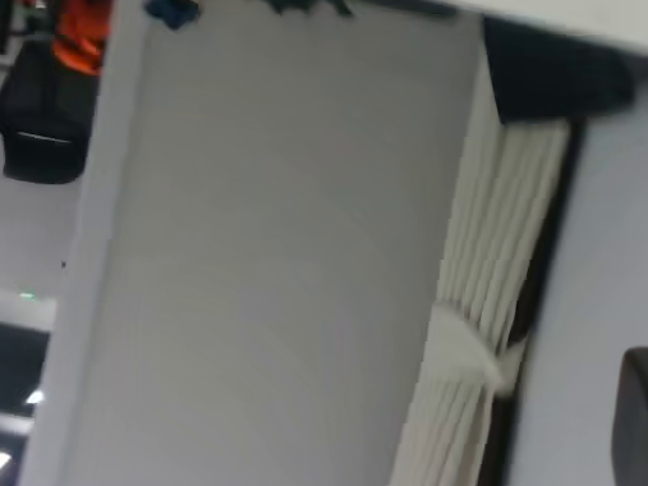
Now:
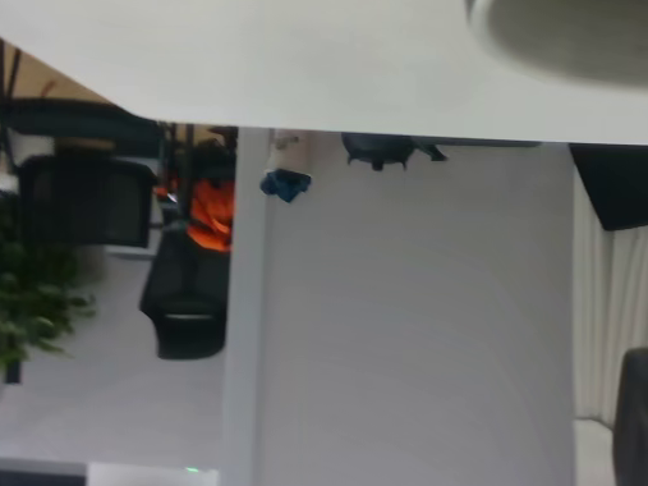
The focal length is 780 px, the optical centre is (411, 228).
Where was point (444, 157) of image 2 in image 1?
[349, 13]
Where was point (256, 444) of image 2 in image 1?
[106, 281]
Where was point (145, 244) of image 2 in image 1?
[2, 52]
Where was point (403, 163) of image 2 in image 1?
[305, 10]
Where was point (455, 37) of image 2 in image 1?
out of view
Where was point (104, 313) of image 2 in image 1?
out of view
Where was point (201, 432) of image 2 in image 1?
[45, 262]
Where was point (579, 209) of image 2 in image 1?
[480, 92]
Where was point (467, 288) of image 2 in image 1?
[352, 157]
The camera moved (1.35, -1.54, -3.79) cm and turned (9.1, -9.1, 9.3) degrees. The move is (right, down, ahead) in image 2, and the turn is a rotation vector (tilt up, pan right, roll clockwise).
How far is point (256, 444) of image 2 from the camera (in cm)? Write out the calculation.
Same point in image 1: (106, 281)
Lens distortion: small
Without the rotation = (106, 281) rotated by (-9.1, 9.1, -9.3) degrees = (257, 440)
Parallax in y = 440 - 444 = -4 px, too small to triangulate
Depth by eye: about 146.3 cm
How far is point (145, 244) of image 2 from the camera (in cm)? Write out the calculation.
Same point in image 1: (2, 52)
Lens distortion: small
Without the rotation = (2, 52) rotated by (-9.1, 9.1, -9.3) degrees = (143, 239)
Parallax in y = 239 - 244 = -5 px, too small to triangulate
Depth by eye: about 213.2 cm
